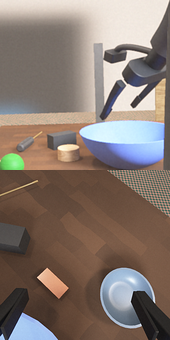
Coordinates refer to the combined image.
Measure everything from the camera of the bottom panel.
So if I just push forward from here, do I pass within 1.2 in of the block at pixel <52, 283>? Nope.
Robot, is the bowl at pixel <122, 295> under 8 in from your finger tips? Yep.
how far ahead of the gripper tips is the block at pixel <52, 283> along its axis 0.055 m.
